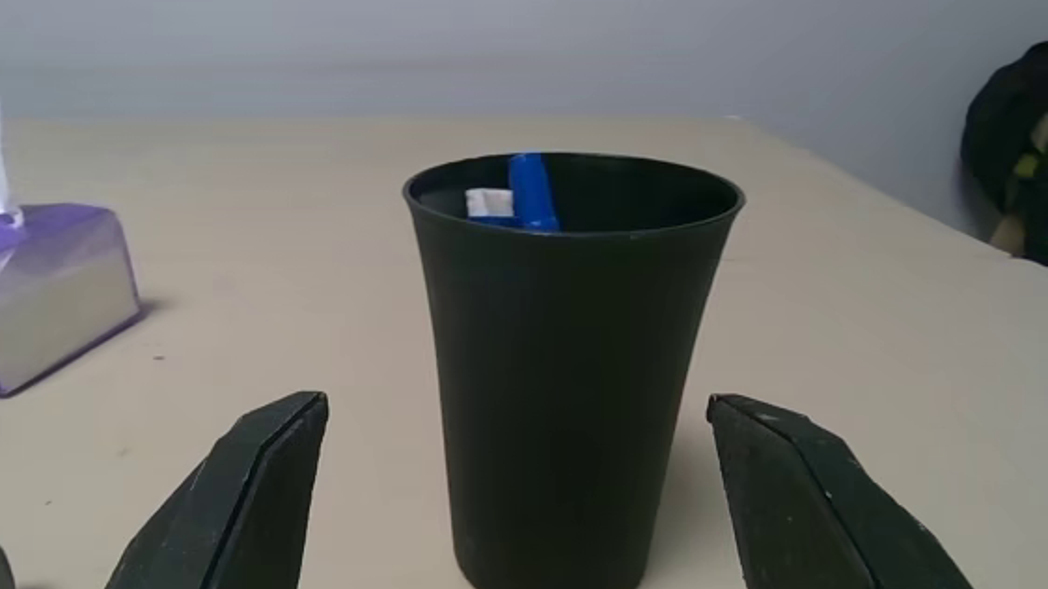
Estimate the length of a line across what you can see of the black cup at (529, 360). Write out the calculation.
Real span: about 13.2 cm
Edges: (470, 581), (584, 156)
Span in pixels = sqrt((584 - 470)^2 + (581 - 156)^2) = 440 px
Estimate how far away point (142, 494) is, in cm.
26.0
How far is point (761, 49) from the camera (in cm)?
130.9
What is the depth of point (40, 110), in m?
1.383
